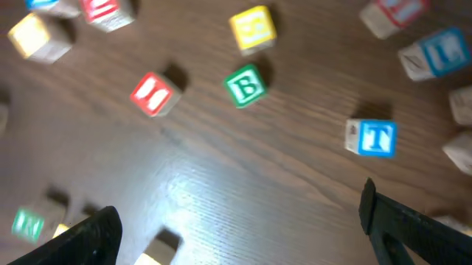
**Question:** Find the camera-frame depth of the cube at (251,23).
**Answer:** It's roughly 0.202 meters from the lens.

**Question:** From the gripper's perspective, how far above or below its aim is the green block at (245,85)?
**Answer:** The green block at (245,85) is 0.022 meters up.

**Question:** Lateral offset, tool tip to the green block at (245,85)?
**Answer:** 0.009 meters to the right or so.

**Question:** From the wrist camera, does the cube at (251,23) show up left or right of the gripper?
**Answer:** For the cube at (251,23), it's right.

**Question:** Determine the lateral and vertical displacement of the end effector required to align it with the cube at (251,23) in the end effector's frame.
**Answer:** Move the gripper 0.014 meters to the right and 0.071 meters up.

